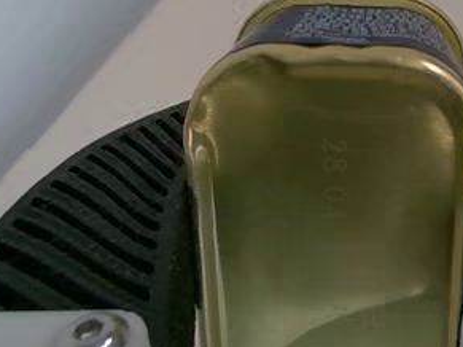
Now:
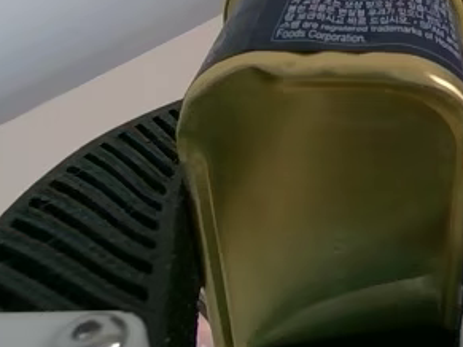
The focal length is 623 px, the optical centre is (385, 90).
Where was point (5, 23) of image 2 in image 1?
[10, 33]
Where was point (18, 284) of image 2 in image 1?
on the gripper
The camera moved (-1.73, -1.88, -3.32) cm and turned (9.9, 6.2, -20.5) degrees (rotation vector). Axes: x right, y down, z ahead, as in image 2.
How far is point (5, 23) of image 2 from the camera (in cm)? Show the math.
Match in image 1: (10, 33)
Lens distortion: small
With the camera's turn undone = (10, 33) rotated by (-9.9, -6.2, 20.5) degrees = (-50, -8)
Shift in x = -50 - 5 = -55 px
Pixels from centre = -50 - 385 = -435 px
Depth = (focal length * move right - pixels from centre * move ahead) / shift = (623 * (-1.73) - (-435) * (-3.32)) / (-55) = (-1077.79 - 1444.2) / (-55) = -2521.99 / (-55) = 45.9 cm
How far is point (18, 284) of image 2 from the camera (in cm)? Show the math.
Match in image 1: it moves with the camera, so can't triangulate
Depth ~ 8.0 cm
